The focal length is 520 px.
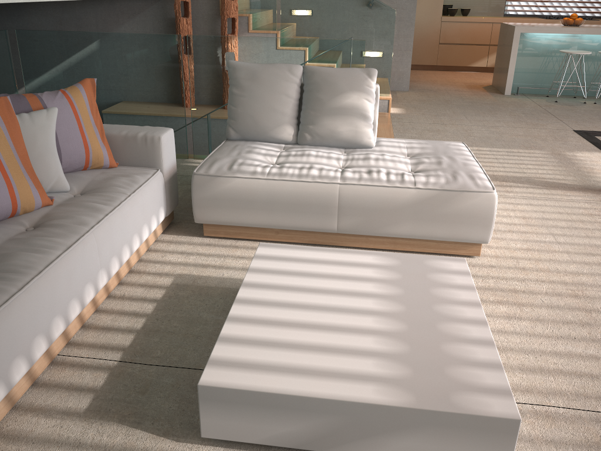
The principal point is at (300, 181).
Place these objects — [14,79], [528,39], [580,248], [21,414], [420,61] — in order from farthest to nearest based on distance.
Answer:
1. [420,61]
2. [528,39]
3. [14,79]
4. [580,248]
5. [21,414]

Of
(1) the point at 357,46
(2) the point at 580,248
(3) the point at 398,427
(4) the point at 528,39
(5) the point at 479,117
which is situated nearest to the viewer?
(3) the point at 398,427

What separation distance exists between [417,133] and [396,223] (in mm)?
2617

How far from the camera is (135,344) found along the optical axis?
2040mm

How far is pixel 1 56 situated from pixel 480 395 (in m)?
4.06

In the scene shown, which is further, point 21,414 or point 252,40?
point 252,40

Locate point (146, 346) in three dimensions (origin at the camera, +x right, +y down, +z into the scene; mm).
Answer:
(-602, 644, 2028)

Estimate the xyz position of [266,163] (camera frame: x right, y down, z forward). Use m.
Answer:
(-0.19, -0.10, 2.95)

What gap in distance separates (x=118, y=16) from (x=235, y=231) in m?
4.13

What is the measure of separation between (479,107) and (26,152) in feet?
17.3

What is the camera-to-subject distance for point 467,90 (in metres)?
7.31

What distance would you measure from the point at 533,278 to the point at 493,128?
3.05m

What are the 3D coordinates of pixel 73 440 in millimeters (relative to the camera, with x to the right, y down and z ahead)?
(-703, 800, 1607)

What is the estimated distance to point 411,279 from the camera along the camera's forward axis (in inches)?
81.1

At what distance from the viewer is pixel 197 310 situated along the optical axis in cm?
226

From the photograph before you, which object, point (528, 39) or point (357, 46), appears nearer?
point (357, 46)

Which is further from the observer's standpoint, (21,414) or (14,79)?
(14,79)

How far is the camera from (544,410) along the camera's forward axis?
1.75 metres

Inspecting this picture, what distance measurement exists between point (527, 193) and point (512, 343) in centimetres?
181

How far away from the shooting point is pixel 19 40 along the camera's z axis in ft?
13.3

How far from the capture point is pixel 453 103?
6.47m

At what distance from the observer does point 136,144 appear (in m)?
2.78

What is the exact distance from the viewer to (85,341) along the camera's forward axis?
205 centimetres
